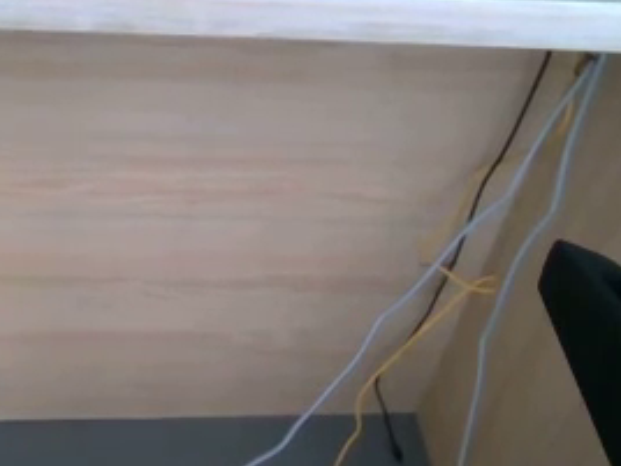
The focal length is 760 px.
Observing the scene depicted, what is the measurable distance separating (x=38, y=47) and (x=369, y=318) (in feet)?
1.92

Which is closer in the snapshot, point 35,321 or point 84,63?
point 84,63

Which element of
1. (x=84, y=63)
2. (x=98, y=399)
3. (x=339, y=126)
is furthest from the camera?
(x=98, y=399)

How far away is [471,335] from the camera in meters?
1.06

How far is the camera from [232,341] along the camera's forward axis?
1.06m

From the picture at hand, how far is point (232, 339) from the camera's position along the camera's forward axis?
105.8cm

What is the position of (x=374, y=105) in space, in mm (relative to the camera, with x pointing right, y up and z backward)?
(66, 134, -849)

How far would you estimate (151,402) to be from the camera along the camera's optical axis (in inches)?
44.02

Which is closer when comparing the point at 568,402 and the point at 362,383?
the point at 568,402

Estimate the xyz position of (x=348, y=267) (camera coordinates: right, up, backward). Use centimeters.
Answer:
(4.8, -4.8, -101.0)

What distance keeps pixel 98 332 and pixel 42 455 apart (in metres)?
0.26

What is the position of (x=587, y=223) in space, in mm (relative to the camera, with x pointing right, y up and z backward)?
(287, 6, -853)

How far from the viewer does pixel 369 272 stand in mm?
1021

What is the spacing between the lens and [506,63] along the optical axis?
0.85 m

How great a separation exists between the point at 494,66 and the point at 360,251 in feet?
0.91

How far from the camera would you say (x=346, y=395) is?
3.887 feet

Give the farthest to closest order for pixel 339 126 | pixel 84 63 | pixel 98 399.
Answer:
1. pixel 98 399
2. pixel 339 126
3. pixel 84 63

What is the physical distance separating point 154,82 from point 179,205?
16.3 cm

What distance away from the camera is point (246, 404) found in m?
1.17

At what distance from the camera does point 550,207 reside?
908 mm

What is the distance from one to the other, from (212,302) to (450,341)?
35.6 cm

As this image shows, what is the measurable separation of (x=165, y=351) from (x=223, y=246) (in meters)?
0.20

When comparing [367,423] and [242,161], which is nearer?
[242,161]
